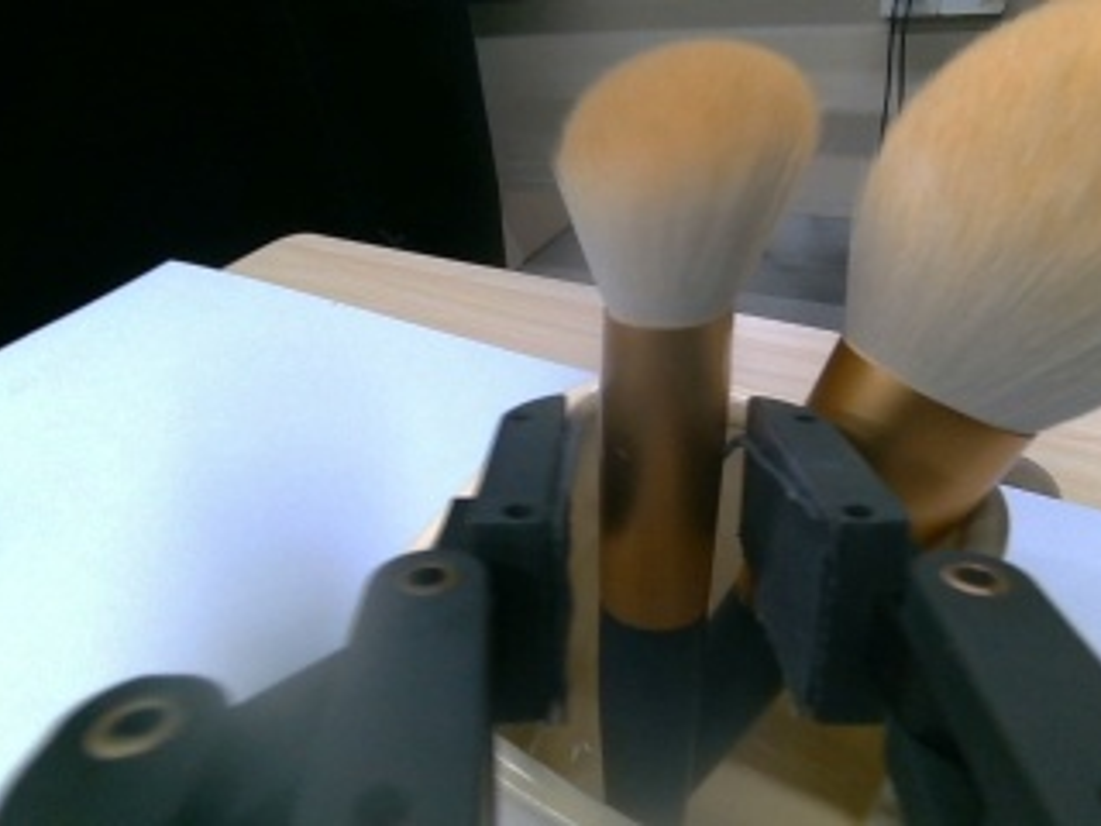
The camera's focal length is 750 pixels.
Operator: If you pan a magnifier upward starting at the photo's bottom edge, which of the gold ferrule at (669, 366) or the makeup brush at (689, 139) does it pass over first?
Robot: The gold ferrule
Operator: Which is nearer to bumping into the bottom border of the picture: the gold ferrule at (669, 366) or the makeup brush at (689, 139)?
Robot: The gold ferrule
